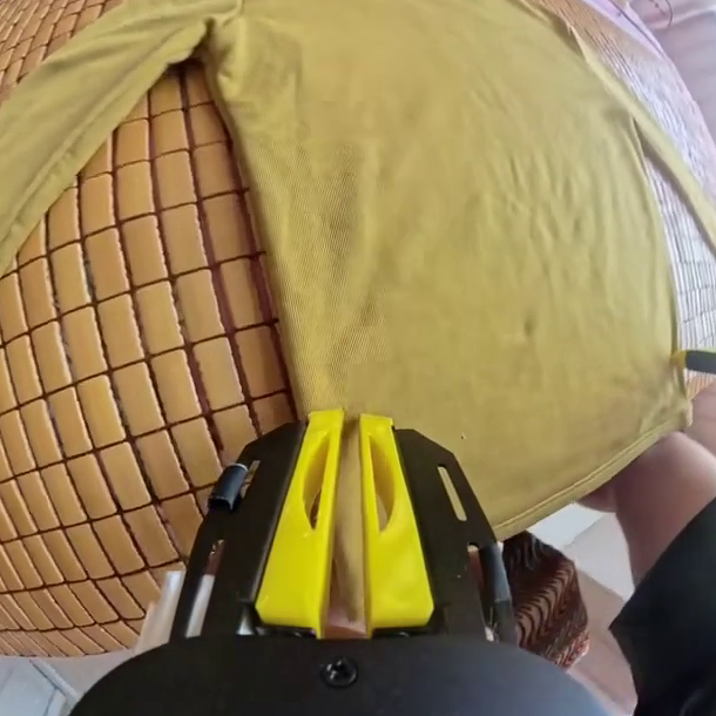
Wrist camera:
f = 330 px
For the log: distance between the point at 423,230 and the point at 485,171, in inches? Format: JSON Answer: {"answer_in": 2.9}
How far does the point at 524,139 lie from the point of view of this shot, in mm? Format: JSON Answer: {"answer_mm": 213}
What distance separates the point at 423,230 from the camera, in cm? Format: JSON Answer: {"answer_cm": 18.8}
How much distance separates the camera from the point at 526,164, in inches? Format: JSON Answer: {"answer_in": 8.5}
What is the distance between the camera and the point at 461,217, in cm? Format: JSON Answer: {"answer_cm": 19.7}
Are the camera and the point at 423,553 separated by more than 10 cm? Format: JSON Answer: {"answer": false}
